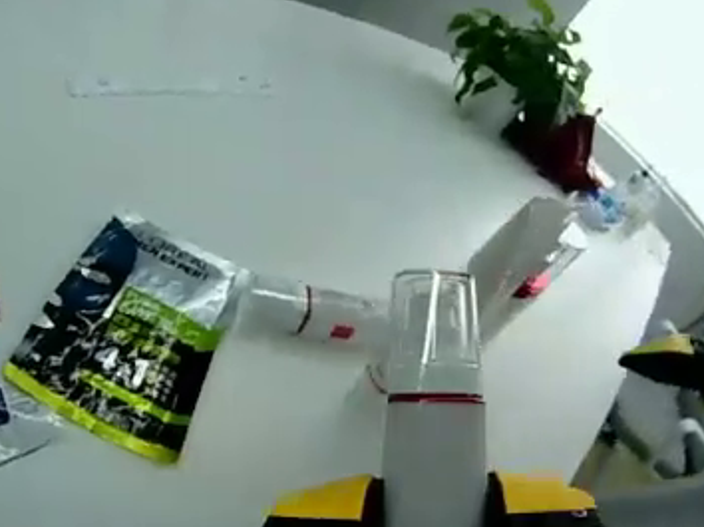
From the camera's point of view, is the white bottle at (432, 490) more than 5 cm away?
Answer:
yes
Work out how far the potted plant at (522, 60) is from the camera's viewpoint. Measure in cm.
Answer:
79.2 cm
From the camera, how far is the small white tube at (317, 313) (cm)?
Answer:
28.7 cm
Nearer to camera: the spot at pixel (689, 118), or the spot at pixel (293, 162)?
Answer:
the spot at pixel (293, 162)
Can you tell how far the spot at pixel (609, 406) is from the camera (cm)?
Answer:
41.2 cm
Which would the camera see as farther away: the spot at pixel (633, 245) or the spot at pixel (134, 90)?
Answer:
the spot at pixel (633, 245)
